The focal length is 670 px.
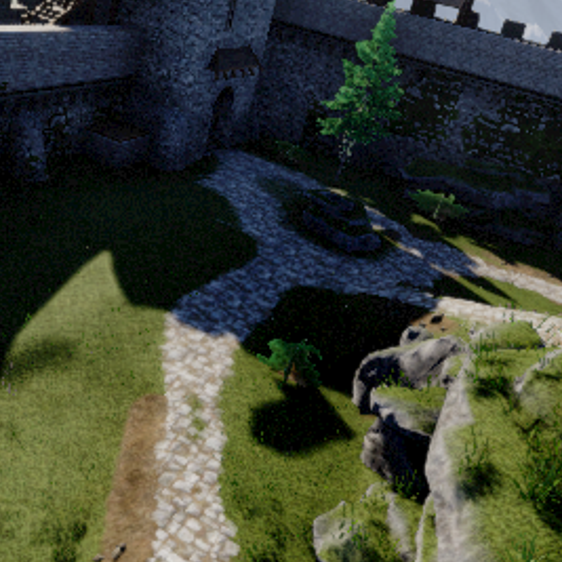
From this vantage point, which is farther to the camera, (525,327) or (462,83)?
(462,83)

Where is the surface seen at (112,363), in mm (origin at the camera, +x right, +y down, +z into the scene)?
(-5155, 2369, 20625)

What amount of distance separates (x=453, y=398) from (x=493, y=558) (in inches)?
175

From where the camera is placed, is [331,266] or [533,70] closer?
[331,266]

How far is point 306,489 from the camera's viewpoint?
1745 centimetres

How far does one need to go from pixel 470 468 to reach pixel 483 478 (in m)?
0.33

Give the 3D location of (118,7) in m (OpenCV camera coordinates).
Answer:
(-8.86, -14.96, 34.29)

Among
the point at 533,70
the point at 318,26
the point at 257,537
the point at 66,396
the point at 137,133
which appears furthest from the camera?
the point at 318,26

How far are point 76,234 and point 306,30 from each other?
1020 inches

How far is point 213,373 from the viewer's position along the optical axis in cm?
2054

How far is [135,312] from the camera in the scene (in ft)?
73.9

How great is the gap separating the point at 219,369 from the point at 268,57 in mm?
32014

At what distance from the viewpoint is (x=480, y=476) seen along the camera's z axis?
41.9 ft

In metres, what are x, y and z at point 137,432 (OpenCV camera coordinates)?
(-3.84, 3.86, 18.30)

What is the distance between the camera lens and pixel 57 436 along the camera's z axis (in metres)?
18.3

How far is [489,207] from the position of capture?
3944cm

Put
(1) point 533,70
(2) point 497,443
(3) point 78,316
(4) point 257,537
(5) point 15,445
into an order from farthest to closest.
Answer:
1. (1) point 533,70
2. (3) point 78,316
3. (5) point 15,445
4. (4) point 257,537
5. (2) point 497,443

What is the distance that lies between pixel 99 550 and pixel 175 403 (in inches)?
183

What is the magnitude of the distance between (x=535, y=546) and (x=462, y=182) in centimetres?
3050

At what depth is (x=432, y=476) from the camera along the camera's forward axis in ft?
44.1

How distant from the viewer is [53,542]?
15418 mm

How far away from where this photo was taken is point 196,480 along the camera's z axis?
16.7 metres

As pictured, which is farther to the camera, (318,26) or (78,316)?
(318,26)
